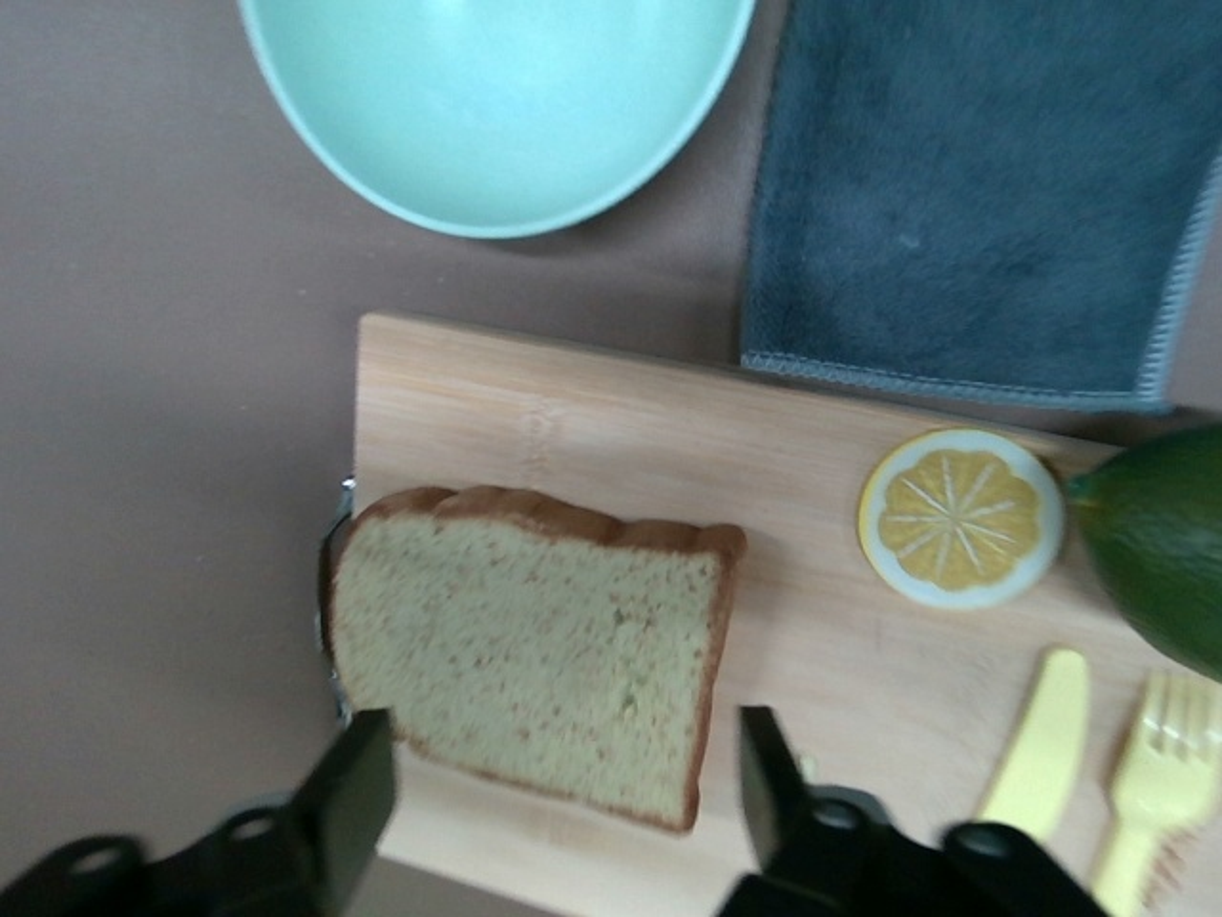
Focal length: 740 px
**Distance of the lemon slice at (961,520) from the lens? Tell me briefly.**
The camera is separated from the lemon slice at (961,520) by 23 centimetres.

**The lemon slice at (961,520) — how wide is it in reality? Tell me briefly.**
In reality, the lemon slice at (961,520) is 6 centimetres wide.

